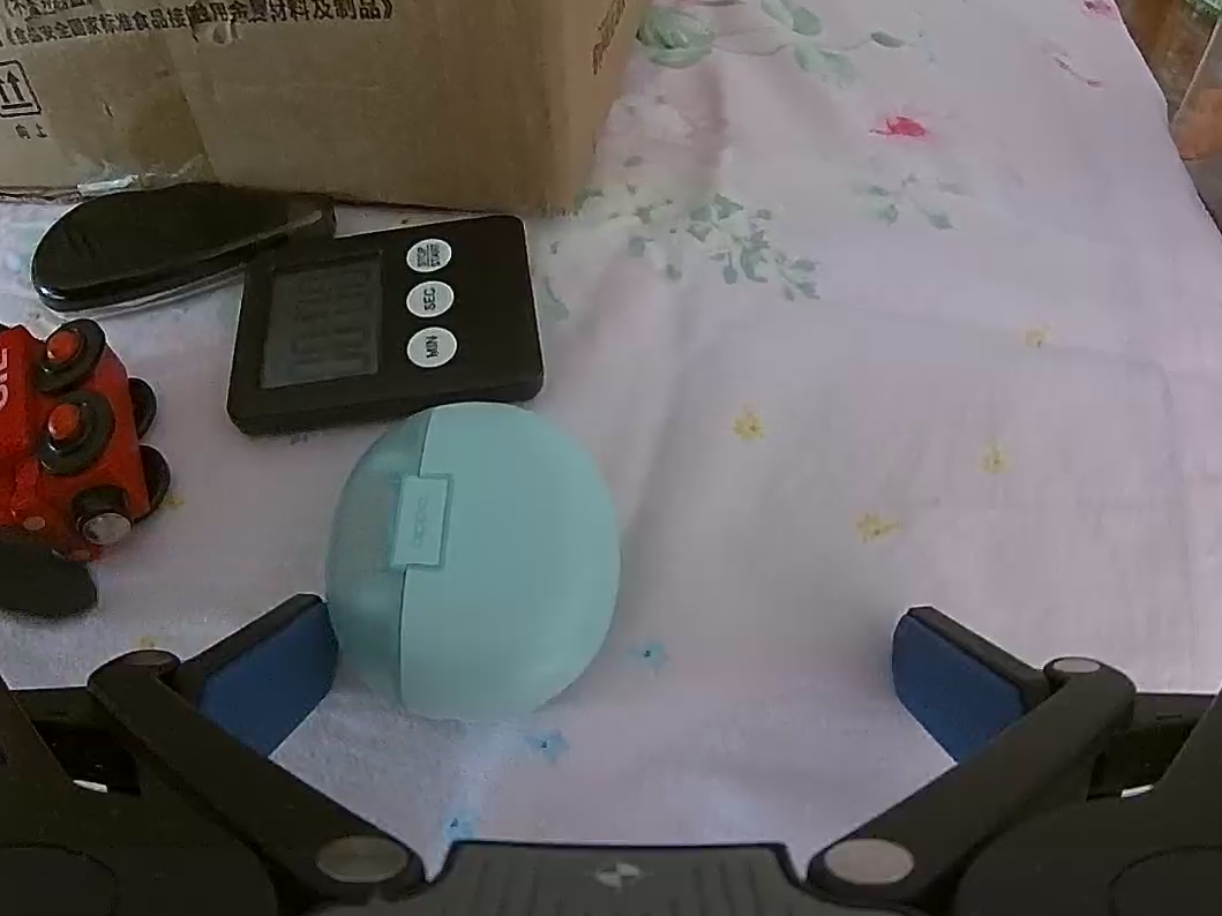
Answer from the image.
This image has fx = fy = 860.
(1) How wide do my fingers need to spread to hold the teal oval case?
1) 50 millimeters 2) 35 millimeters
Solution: 1
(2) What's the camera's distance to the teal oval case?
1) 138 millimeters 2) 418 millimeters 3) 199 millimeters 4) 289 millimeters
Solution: 1
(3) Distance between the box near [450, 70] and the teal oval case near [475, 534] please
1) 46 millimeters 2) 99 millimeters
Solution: 2
